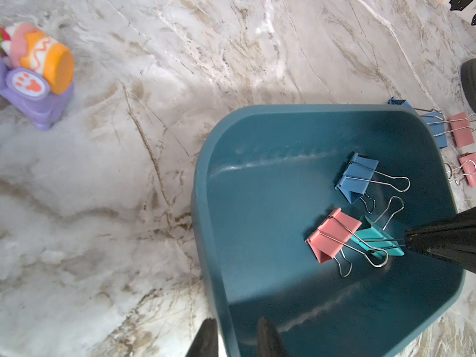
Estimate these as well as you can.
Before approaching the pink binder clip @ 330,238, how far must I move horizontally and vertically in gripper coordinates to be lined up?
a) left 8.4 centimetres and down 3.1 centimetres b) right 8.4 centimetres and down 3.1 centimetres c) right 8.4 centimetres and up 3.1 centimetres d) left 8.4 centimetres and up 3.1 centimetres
b
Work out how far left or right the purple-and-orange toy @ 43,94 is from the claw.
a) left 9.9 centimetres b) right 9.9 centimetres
a
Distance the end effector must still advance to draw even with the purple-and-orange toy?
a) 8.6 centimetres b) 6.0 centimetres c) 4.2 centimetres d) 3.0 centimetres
b
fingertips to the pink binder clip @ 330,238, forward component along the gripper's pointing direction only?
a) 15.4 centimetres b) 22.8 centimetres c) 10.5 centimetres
c
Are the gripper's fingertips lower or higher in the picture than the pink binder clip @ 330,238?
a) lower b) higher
a
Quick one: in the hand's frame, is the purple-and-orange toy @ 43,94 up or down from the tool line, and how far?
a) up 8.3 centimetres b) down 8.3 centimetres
a
